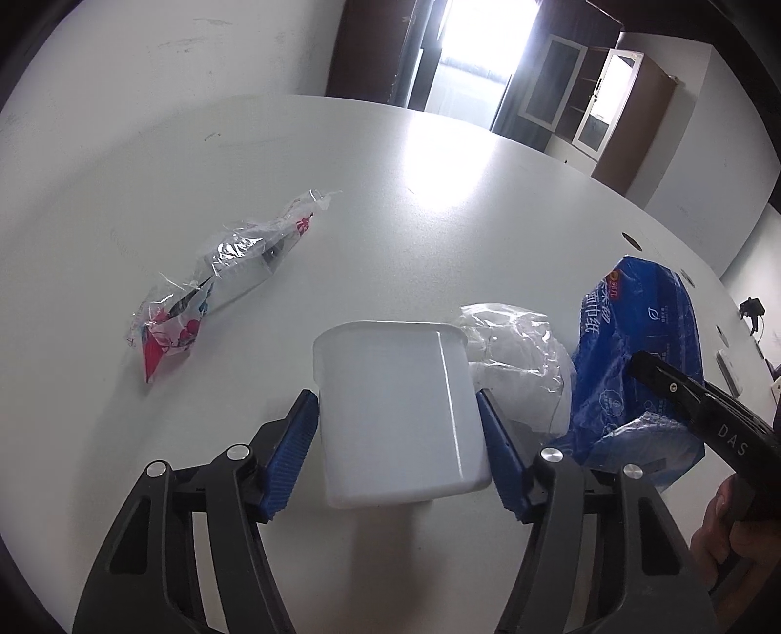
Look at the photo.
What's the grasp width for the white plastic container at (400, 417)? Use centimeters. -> 5.4
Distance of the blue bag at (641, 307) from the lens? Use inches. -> 6.0
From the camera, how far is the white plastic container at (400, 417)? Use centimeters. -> 9.4
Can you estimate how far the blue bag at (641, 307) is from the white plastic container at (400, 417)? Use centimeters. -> 18.2
